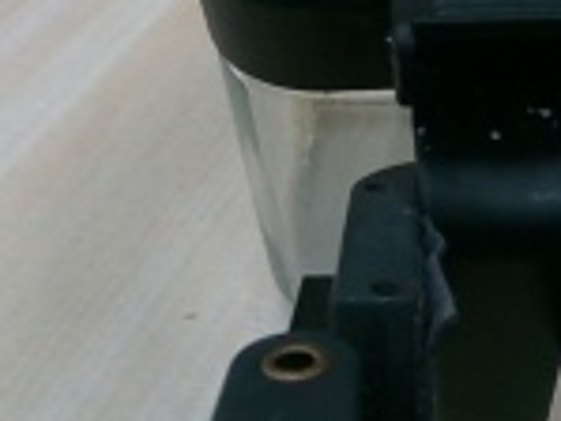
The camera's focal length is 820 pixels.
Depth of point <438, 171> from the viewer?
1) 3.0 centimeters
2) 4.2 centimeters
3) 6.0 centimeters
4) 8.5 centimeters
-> 4) 8.5 centimeters
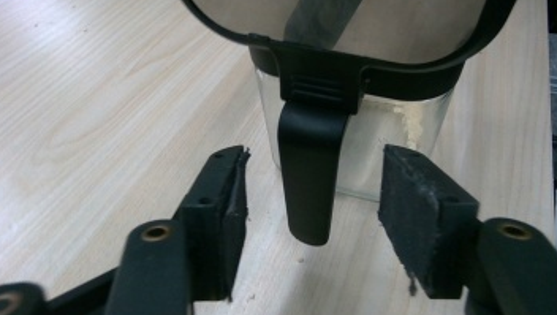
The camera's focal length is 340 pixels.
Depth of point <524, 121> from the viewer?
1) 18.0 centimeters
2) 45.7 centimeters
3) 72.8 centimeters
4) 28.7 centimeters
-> 1) 18.0 centimeters
